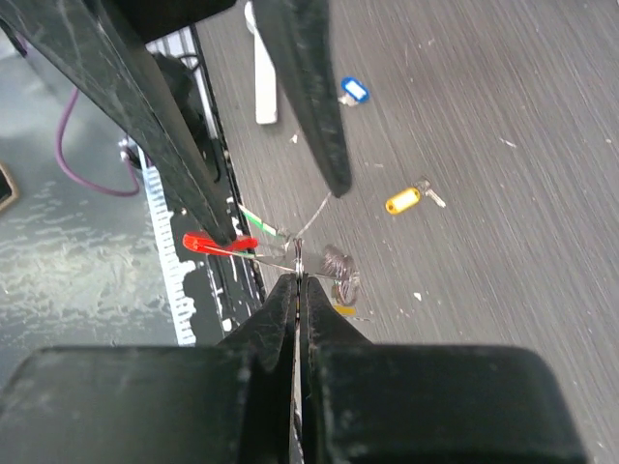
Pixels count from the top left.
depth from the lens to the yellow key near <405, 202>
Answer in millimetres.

about 508 mm

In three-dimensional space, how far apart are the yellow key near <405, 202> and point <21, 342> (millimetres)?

about 590 mm

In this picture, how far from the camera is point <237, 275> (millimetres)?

about 528 mm

